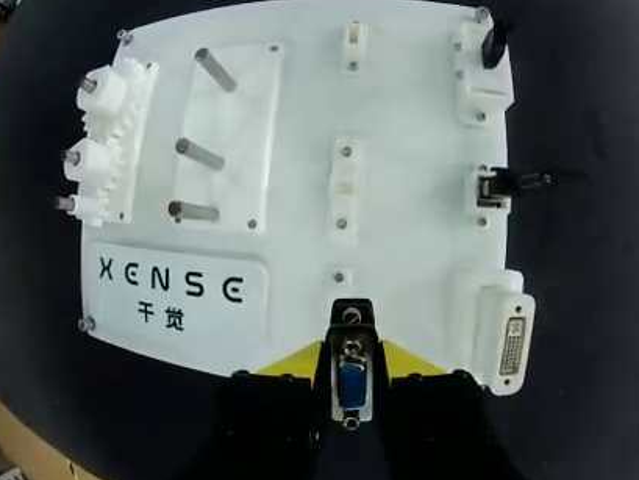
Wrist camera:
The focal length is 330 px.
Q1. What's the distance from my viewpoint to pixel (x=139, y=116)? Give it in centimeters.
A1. 19.8

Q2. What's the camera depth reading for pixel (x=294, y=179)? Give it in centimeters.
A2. 18.6

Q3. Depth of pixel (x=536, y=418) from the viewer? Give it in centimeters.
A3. 17.1

